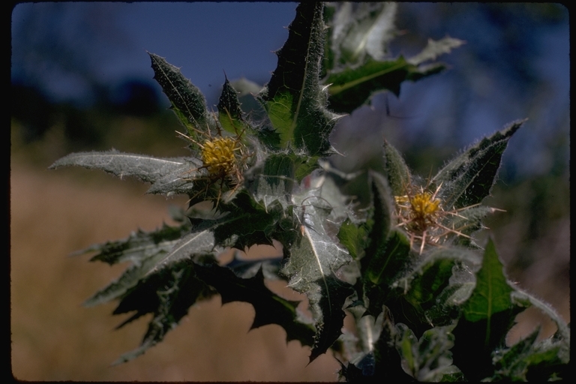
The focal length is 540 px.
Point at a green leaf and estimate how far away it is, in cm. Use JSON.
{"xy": [318, 267], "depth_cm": 20.1}
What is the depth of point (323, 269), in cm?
20.0
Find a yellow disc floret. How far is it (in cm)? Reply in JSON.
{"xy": [220, 156], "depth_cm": 20.2}
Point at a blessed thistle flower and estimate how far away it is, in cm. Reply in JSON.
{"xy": [425, 217], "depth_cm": 19.9}
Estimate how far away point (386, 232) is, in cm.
17.2
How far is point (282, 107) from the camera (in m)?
0.208
